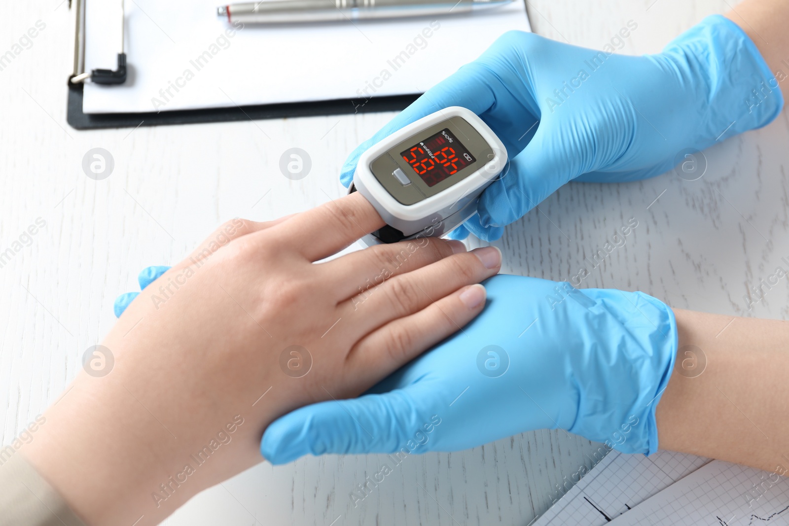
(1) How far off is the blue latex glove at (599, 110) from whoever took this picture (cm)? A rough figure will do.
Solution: 31 cm
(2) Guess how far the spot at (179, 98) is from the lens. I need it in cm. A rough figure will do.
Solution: 36 cm
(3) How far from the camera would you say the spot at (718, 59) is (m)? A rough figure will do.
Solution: 0.33 m
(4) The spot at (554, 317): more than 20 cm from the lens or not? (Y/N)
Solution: Y
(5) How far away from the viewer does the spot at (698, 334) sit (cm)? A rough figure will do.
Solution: 28 cm
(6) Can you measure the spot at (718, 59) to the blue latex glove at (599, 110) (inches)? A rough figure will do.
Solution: 3 in
